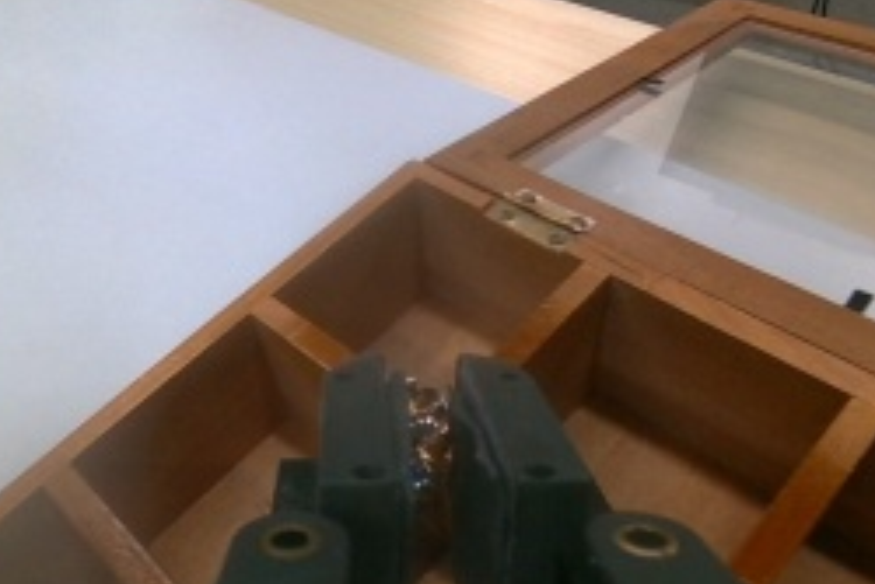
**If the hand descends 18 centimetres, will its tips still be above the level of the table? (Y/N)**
N

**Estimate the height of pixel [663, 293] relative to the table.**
5.0 centimetres

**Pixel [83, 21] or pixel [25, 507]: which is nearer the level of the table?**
Pixel [83, 21]

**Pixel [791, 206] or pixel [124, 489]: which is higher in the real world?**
Pixel [124, 489]

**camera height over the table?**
19.1 centimetres

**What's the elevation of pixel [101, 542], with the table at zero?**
5.1 centimetres

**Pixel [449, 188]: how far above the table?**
5.0 centimetres

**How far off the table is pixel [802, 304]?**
4.6 centimetres

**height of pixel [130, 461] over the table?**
3.8 centimetres

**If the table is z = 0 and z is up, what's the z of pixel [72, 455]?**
5.2 centimetres

